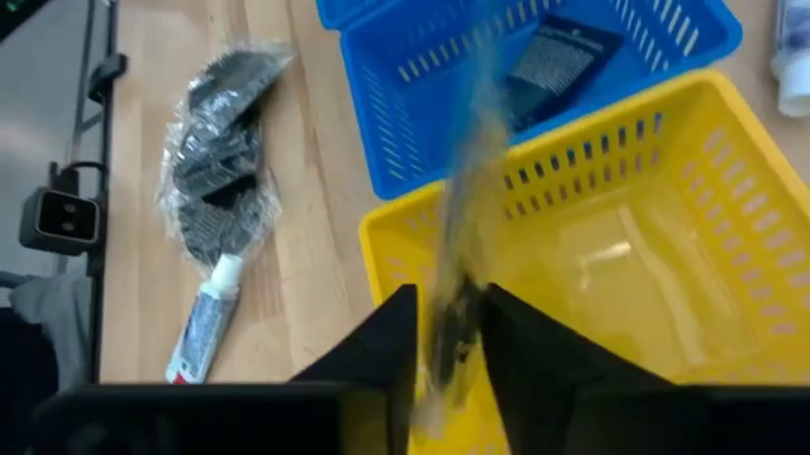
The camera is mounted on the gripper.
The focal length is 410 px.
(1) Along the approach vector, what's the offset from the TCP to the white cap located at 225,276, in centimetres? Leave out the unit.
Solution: 14.6
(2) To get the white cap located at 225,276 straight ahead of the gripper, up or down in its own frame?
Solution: down
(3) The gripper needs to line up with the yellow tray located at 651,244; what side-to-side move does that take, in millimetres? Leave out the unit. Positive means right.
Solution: 101
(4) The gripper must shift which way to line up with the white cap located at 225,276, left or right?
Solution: left
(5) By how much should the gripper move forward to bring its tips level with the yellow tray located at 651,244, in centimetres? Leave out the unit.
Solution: 7.7
